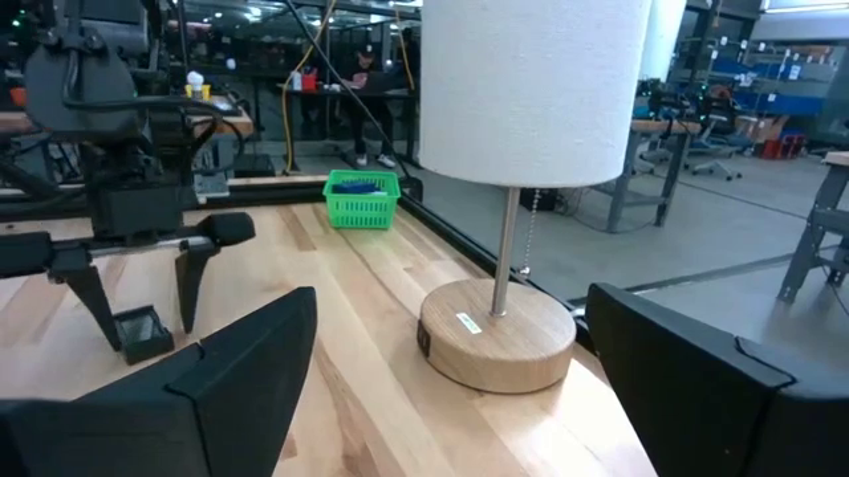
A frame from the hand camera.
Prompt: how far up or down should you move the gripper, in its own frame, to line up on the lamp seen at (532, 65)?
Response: 6.2 centimetres up

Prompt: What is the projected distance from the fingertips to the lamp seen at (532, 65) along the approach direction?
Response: 17.5 centimetres

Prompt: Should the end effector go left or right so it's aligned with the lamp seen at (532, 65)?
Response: right

